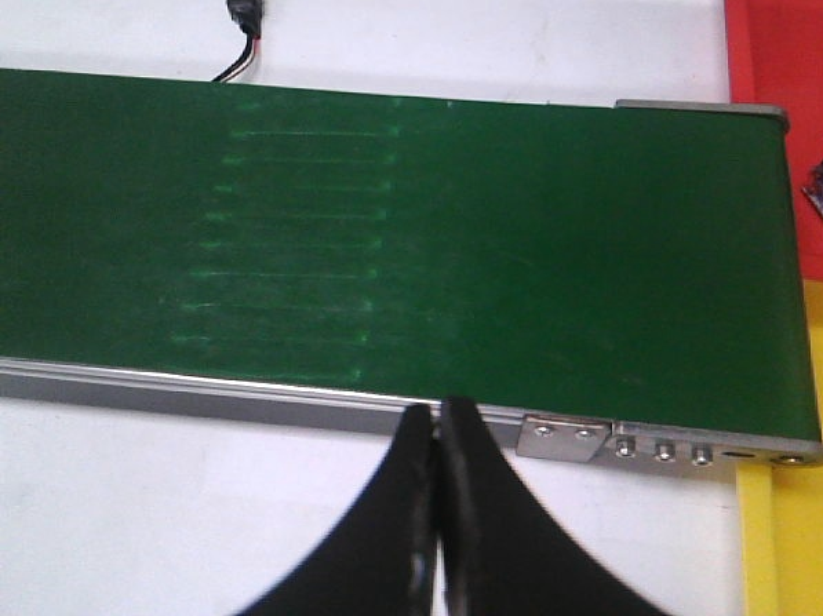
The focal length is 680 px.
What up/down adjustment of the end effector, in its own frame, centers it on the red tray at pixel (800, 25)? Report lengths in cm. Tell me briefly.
Move the gripper 6.3 centimeters up.
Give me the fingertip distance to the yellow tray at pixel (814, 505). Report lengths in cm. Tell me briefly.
The yellow tray at pixel (814, 505) is 26.2 centimeters away.
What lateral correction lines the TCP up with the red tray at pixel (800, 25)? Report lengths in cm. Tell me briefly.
22.0 centimeters to the right, more or less.
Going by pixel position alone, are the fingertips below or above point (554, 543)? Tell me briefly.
The fingertips appear above point (554, 543) in the image.
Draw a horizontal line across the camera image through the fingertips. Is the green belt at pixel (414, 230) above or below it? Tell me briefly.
In the camera image, the green belt at pixel (414, 230) is above the fingertips.
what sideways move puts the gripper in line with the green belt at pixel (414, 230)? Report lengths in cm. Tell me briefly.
About 1.4 centimeters to the left, I think.
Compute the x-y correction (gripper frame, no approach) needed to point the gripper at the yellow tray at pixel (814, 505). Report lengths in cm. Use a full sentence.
Move the gripper 16.4 centimeters to the right and 13.5 centimeters down.
